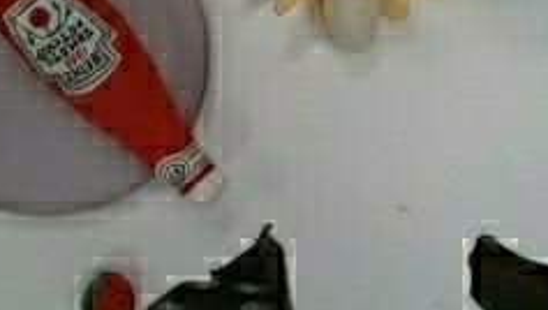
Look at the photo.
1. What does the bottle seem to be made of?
It looks like soft fabric, as in a plush toy.
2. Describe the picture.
A red Heinz ketchup bottle lies partly on a round greyish plate on a white surface, with a small strawberry-like object, a partly peeled banana-like object at the top, and black gripper fingers at the bottom.
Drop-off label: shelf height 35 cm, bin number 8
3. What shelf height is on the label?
35 cm
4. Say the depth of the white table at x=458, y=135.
Estimated at 548 millimetres.
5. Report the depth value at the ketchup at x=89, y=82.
Close to 477 millimetres.
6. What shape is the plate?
The plate looks round.
